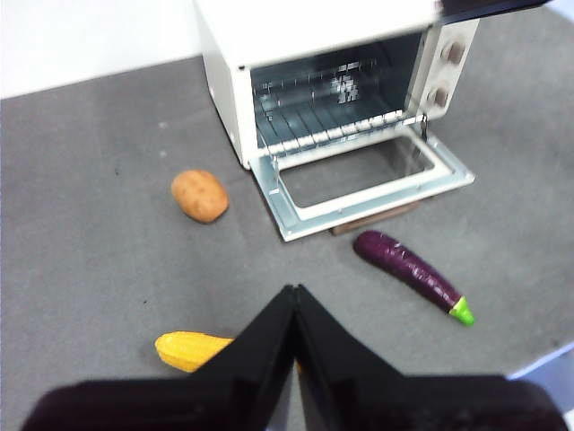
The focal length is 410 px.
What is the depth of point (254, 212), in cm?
59.9
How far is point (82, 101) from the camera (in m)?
0.755
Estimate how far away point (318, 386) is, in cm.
8.4
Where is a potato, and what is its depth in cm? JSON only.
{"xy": [200, 195], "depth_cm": 55.1}
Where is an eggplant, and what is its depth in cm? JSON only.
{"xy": [379, 249], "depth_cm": 52.1}
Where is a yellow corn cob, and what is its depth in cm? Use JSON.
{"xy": [184, 350], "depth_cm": 43.4}
